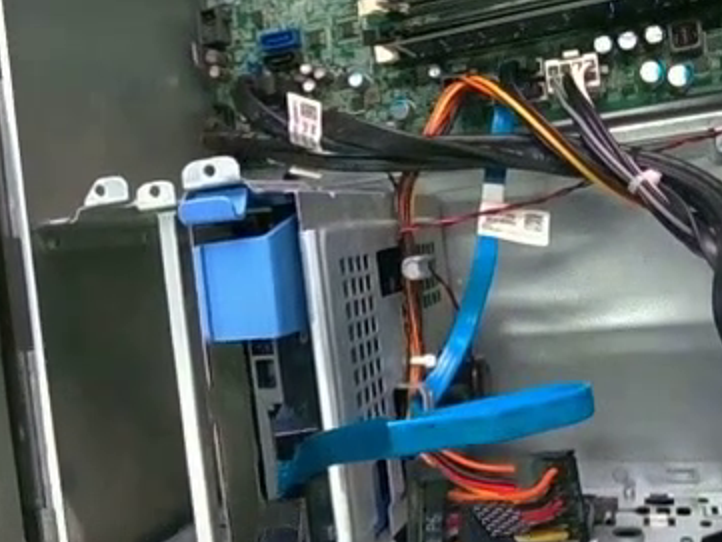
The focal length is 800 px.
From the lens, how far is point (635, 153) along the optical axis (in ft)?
0.844

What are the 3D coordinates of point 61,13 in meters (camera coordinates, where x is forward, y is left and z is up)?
(0.250, 0.097, 0.084)

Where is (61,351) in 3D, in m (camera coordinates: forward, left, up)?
(0.233, 0.089, -0.024)

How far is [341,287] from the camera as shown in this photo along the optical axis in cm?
22.7

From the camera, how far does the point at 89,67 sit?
0.869 feet

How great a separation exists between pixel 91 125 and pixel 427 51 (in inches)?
5.20

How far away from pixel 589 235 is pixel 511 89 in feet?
0.277

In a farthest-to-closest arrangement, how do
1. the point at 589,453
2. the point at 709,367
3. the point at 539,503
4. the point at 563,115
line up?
the point at 589,453
the point at 709,367
the point at 563,115
the point at 539,503

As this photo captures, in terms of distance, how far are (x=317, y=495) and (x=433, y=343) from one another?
0.298ft

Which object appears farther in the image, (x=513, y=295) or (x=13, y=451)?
(x=513, y=295)

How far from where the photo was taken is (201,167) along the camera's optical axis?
207 millimetres

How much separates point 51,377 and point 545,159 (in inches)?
6.64

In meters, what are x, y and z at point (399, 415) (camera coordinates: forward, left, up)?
(0.266, -0.012, -0.047)

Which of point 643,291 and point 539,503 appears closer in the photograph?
point 539,503

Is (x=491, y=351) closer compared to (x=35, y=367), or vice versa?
(x=35, y=367)

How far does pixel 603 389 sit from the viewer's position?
33.2 cm

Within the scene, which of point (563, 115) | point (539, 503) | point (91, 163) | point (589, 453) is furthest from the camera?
point (589, 453)

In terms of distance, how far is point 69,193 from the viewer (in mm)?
244

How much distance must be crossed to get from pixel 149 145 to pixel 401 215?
0.340 ft

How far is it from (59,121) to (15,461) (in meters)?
0.102

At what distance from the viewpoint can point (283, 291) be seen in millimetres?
207

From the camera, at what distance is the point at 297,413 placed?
21.3 centimetres

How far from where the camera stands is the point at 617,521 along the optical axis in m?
0.298
